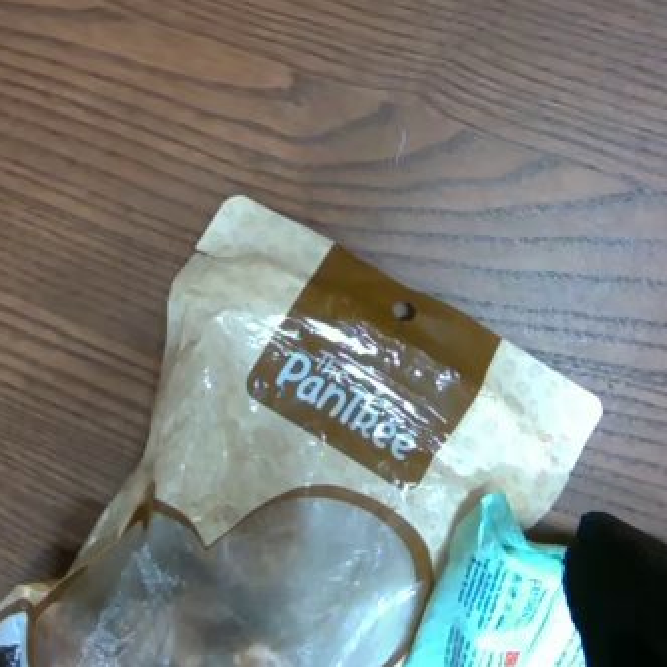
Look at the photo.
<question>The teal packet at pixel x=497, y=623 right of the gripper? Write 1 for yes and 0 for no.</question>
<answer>1</answer>
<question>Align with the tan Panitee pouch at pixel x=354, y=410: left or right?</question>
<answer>right</answer>
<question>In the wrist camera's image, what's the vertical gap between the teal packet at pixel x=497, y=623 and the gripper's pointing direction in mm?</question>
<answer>107 down</answer>
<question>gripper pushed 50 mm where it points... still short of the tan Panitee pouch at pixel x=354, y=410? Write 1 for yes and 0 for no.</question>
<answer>1</answer>
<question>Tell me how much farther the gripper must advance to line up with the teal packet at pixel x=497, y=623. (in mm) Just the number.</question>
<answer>70</answer>
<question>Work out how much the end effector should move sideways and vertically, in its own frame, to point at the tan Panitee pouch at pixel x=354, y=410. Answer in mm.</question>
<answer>36 right / 57 down</answer>
